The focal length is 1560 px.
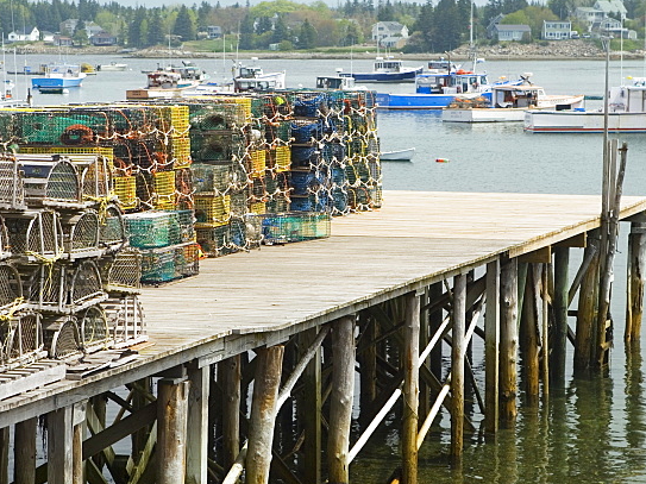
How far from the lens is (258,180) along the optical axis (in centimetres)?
2201

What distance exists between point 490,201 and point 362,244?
6.87 meters

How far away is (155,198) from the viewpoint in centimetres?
1884

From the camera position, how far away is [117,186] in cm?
1806

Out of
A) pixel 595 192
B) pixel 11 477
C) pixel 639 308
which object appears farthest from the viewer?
pixel 595 192

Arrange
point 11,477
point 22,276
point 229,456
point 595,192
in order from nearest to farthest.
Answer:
point 22,276 → point 229,456 → point 11,477 → point 595,192

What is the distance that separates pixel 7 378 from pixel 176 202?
304 inches

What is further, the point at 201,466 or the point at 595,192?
the point at 595,192

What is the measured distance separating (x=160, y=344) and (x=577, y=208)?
14814mm

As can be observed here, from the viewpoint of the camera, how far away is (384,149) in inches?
2999

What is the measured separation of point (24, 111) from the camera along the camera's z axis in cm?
1882

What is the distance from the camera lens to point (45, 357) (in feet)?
41.2

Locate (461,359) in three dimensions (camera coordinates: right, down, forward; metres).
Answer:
(1.76, 1.50, 20.03)

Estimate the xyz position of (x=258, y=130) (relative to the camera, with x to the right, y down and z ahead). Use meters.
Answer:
(-0.92, -1.60, 22.29)

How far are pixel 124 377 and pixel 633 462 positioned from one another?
10.1 meters

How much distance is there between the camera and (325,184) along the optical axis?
2402cm

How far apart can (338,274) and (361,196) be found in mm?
7371

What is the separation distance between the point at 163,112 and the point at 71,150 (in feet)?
5.12

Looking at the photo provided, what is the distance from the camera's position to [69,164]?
1409cm

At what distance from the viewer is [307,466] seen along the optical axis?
718 inches

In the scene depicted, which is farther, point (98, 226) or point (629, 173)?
point (629, 173)

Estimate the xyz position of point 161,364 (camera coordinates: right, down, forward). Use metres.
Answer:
(-1.36, 1.03, 13.12)

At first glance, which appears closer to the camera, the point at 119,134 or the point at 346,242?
the point at 119,134
